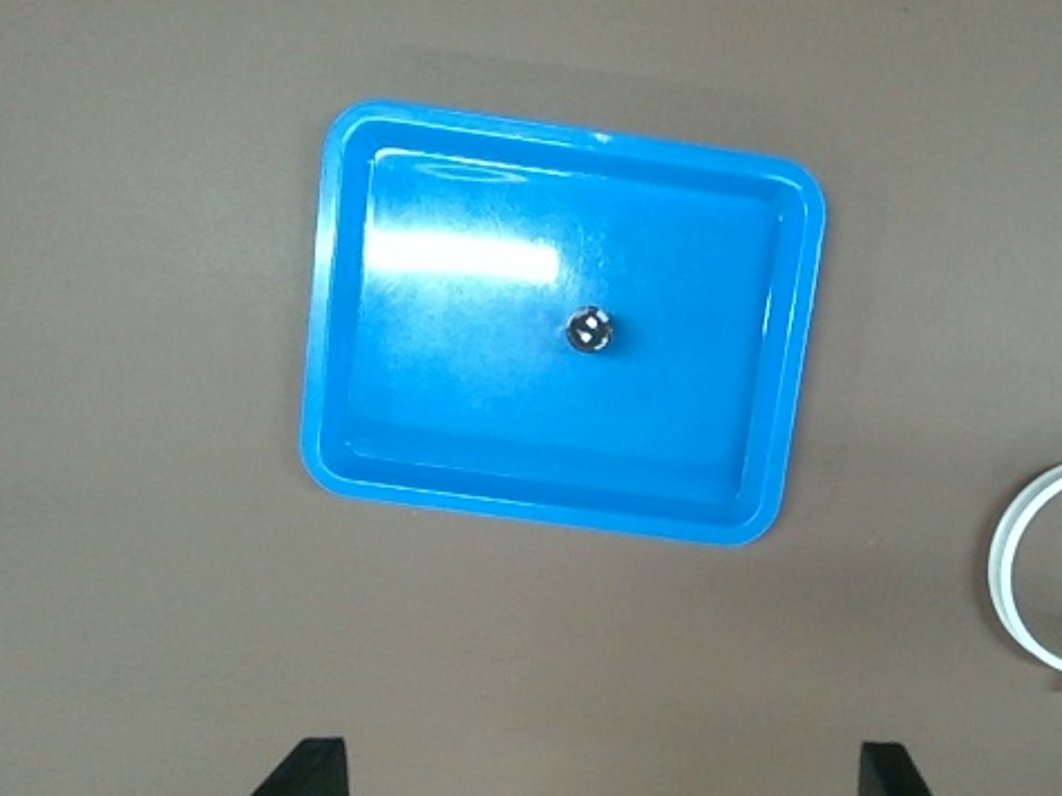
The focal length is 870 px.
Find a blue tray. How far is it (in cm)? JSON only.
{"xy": [383, 432], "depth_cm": 61.5}
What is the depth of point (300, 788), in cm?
13.1
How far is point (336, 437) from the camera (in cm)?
60.2
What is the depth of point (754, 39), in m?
0.585
